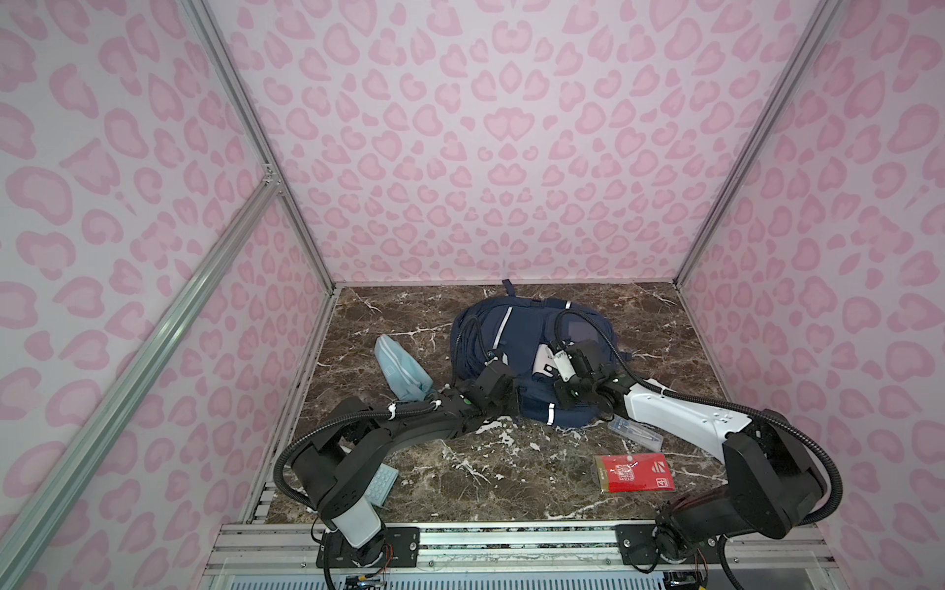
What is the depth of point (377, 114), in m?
0.872
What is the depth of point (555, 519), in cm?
78.8
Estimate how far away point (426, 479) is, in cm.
83.6
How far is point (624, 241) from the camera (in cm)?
115.1
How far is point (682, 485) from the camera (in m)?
0.825
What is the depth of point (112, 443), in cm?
52.3
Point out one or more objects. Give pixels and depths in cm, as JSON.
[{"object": "aluminium diagonal frame bar", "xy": [268, 184], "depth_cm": 91.3}, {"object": "red card box", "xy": [617, 474], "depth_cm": 83.5}]
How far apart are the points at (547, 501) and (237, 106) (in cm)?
110.2
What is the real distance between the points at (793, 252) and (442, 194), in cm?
85.6
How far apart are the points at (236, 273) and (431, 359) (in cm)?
51.5
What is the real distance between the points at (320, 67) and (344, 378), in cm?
74.3
